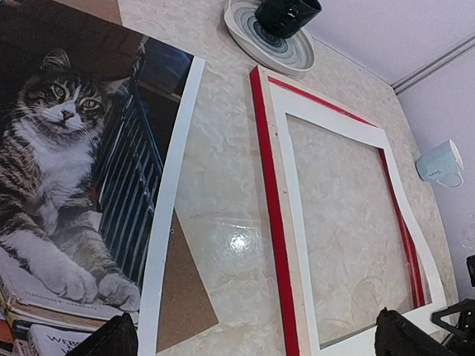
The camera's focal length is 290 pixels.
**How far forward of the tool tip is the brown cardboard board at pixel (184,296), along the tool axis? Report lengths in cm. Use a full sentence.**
Measured along the approach axis, the fingertips are short of the brown cardboard board at pixel (184,296) by 10.4 centimeters.

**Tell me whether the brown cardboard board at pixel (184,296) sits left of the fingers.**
yes

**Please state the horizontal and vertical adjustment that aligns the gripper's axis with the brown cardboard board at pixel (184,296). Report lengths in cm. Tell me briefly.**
It's 5.6 centimeters to the left and 9.5 centimeters down.

